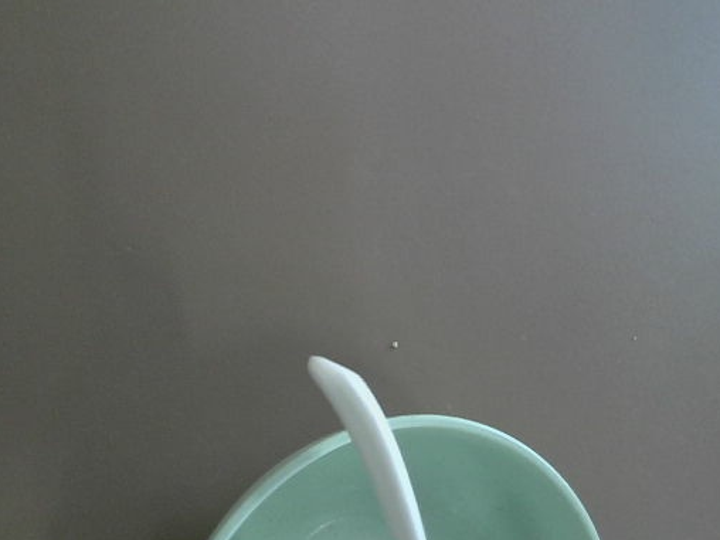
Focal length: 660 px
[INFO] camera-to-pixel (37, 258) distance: 8.2 in
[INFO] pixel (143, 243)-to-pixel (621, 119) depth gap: 2.8 in
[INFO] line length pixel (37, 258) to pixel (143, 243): 1.3 in
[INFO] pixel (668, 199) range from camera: 11.7 in
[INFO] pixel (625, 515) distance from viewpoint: 10.7 in
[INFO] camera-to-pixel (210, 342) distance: 8.8 in
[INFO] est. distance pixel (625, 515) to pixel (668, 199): 5.5 in
